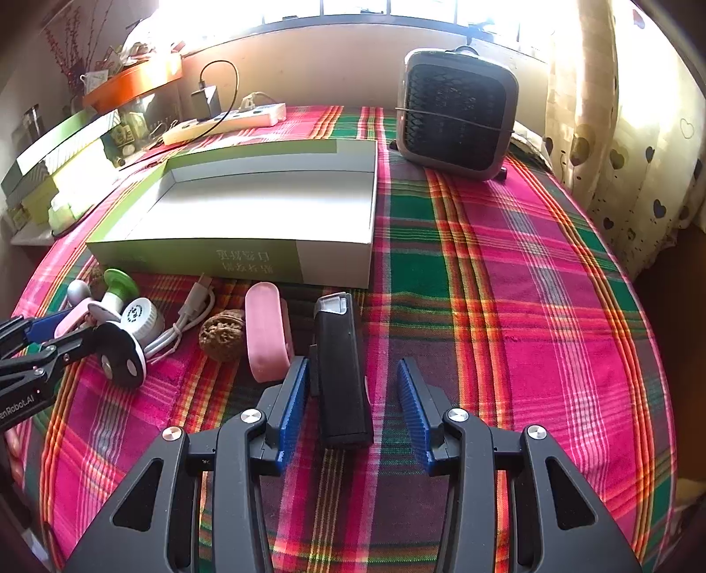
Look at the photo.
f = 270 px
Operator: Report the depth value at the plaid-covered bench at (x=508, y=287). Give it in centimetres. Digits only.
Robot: 16.1
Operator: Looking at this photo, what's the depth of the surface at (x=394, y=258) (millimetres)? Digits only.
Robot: 175
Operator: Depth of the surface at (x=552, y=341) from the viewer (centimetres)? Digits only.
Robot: 13.4
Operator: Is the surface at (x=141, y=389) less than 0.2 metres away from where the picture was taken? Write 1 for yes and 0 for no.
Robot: 1
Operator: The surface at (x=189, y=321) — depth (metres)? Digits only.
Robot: 0.139
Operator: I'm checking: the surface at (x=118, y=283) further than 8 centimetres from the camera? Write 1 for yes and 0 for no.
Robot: 1
